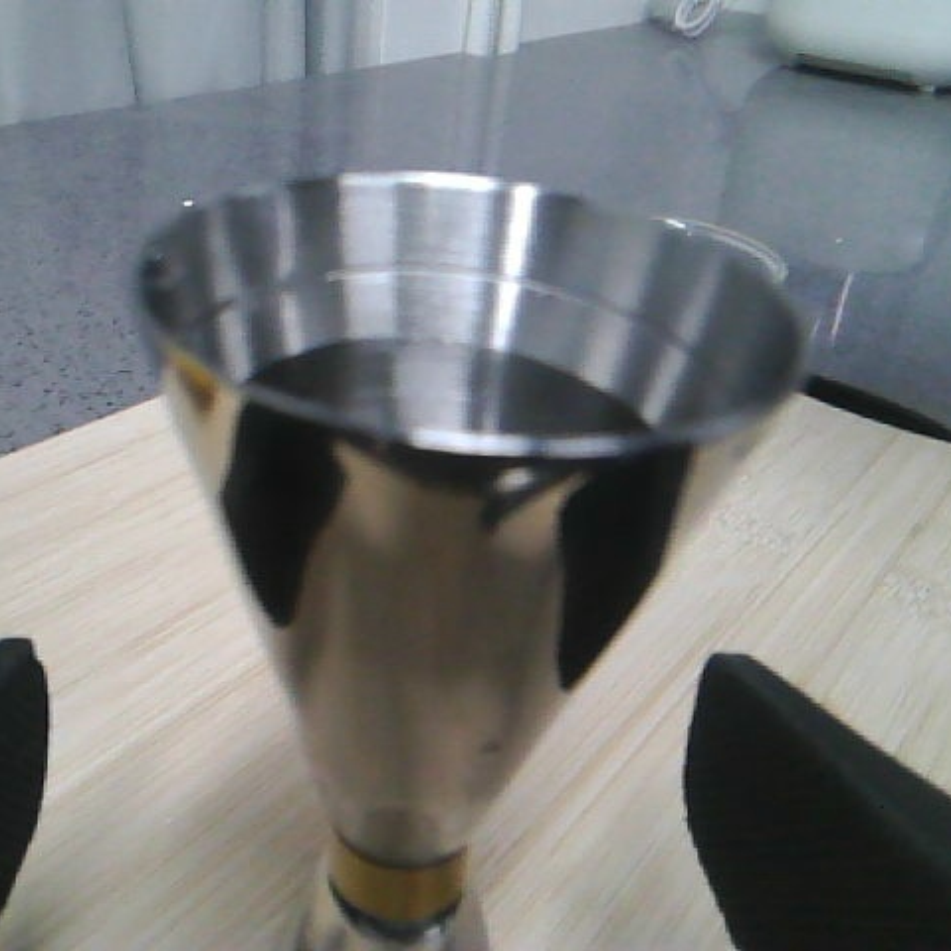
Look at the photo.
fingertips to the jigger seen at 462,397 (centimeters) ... 4.1
